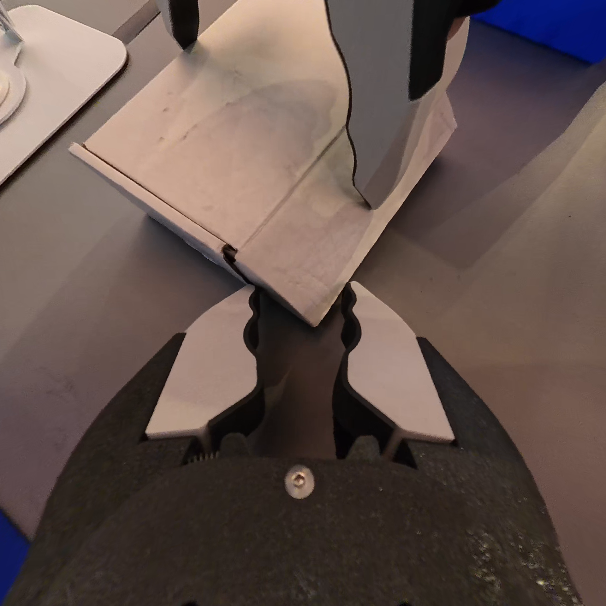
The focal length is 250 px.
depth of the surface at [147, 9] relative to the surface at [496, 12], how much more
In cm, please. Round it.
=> 5 cm
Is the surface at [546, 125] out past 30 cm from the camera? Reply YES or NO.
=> NO
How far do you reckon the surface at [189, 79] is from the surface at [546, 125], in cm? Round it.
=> 22 cm
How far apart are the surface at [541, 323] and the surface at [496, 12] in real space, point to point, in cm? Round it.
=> 23 cm
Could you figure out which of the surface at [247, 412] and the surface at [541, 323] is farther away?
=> the surface at [541, 323]
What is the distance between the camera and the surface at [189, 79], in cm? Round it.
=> 13 cm
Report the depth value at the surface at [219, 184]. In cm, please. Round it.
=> 11 cm
